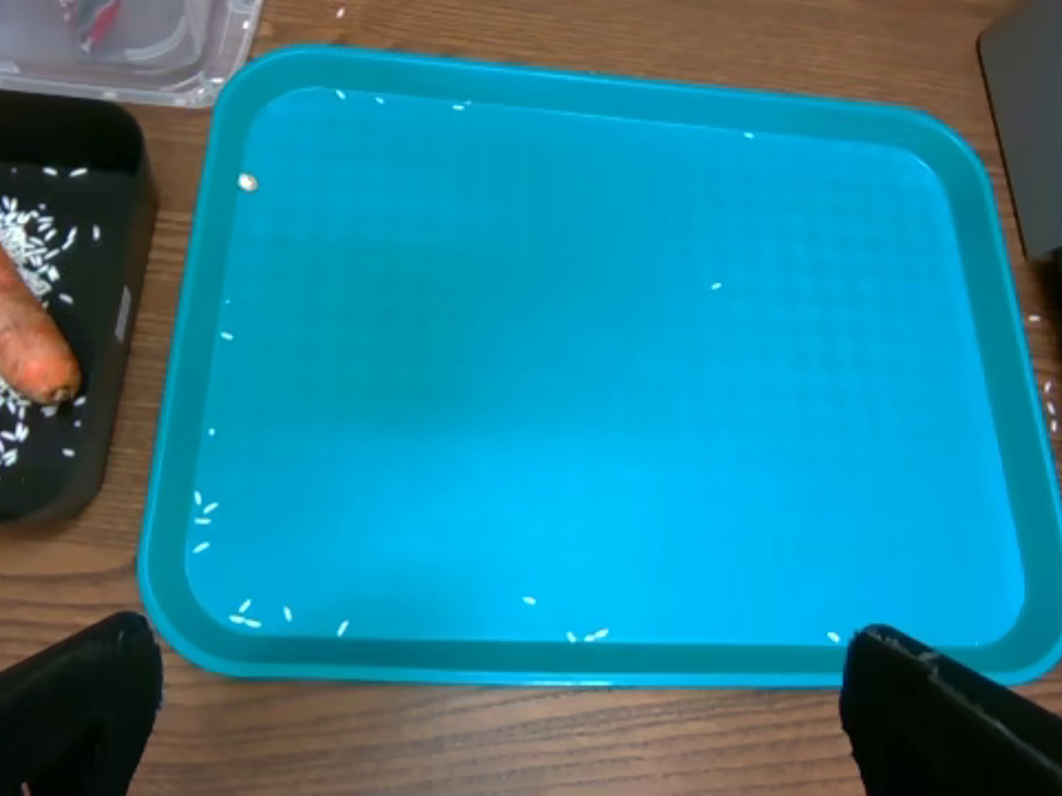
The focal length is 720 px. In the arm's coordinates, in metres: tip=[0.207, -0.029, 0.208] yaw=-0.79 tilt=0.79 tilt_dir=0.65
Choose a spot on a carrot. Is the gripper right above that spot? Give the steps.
Carrot: pixel (32, 357)
Where the gripper would land: (431, 644)
Offset right in the image ≈ -0.169 m
Offset up in the image ≈ 0.111 m
Image right, in the arm's axes = (cos(yaw), sin(yaw)) = (cos(-0.79), sin(-0.79)) = (0.704, -0.710)
Image up, in the arm's axes = (-sin(yaw), cos(yaw)) = (0.710, 0.704)
Move = offset right · image right + offset up · image up = -0.169 · (0.704, -0.710) + 0.111 · (0.710, 0.704) = (-0.040, 0.198) m
New position = tip + move = (0.207, -0.029) + (-0.040, 0.198) = (0.167, 0.169) m
Length of the move = √((-0.040)² + 0.198²) = 0.202 m
Lined up (within 0.02 m)? 0.202 ≥ 0.02, so no
